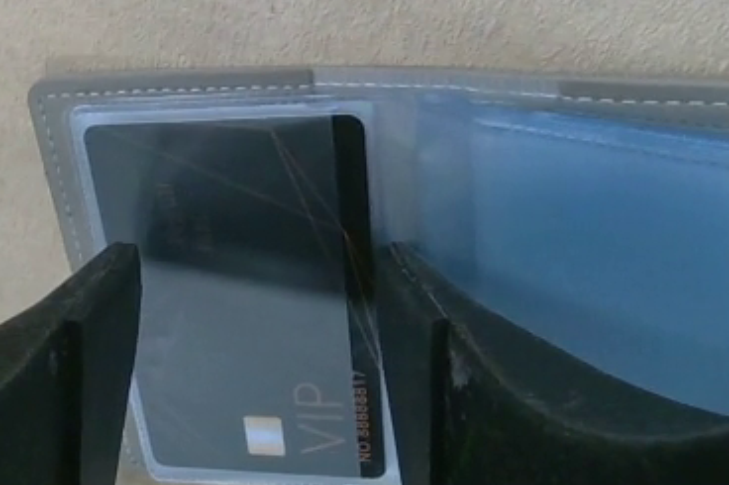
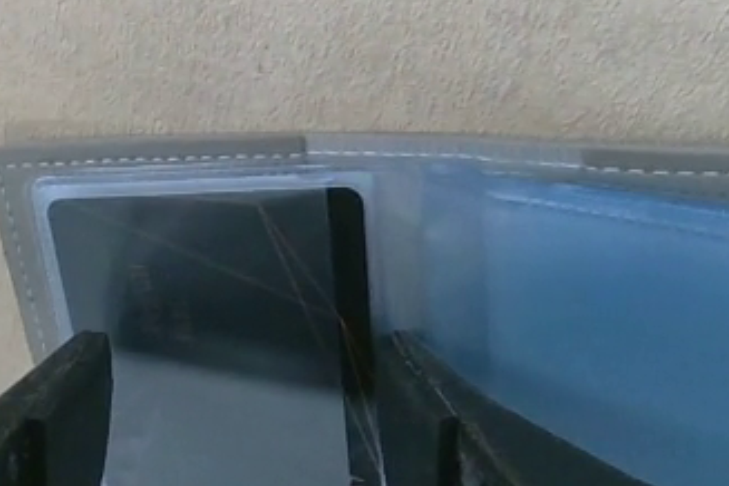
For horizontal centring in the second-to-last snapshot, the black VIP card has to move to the right.
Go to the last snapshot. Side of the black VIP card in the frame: left.
